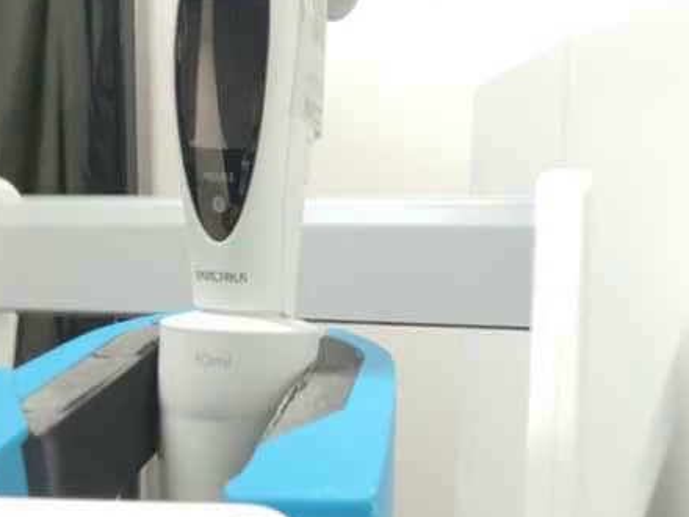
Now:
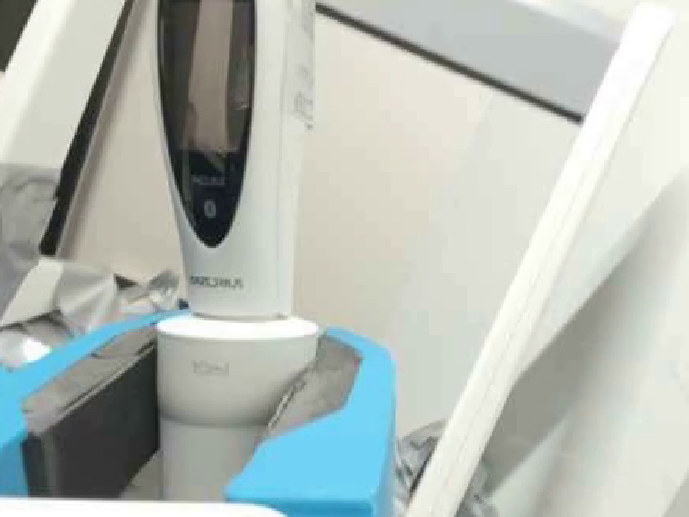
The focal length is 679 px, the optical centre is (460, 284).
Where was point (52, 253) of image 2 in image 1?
out of view
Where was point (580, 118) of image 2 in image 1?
[528, 326]
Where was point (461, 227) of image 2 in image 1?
[485, 430]
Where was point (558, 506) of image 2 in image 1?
out of view
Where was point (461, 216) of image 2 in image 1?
[481, 416]
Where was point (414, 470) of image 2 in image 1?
out of view
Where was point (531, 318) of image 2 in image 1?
out of view
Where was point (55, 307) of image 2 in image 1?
out of view
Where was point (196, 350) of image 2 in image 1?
moved
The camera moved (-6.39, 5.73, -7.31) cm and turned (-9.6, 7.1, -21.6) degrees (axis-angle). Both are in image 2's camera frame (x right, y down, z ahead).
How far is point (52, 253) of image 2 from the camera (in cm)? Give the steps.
Same point in image 1: out of view, so can't triangulate
Depth by eye: about 119.9 cm
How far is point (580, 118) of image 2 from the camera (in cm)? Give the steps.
Same point in image 1: (528, 326)
Lens distortion: small
Without the rotation = (528, 326) rotated by (9.6, -7.1, 21.6) degrees = (447, 221)
Shift in x = 447 - 580 = -133 px
Pixels from centre = 447 - 460 = -13 px
Depth = (focal length * move right - pixels from centre * move ahead) / shift = (679 * (-6.39) - (-13) * (-7.31)) / (-133) = (-4338.81 - 95.03) / (-133) = -4433.84 / (-133) = 33.3 cm
